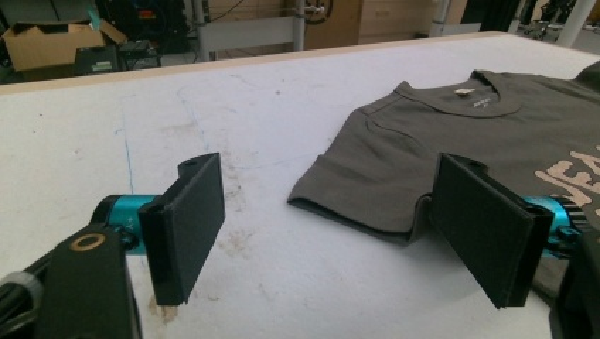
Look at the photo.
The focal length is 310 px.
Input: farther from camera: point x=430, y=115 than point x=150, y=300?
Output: yes
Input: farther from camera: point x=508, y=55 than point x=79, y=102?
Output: yes
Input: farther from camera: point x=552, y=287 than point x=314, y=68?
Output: no
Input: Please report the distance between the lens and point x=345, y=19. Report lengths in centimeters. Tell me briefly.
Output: It's 228.3 cm away.
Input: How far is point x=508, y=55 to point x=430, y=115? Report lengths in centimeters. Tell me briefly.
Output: Approximately 29.7 cm.
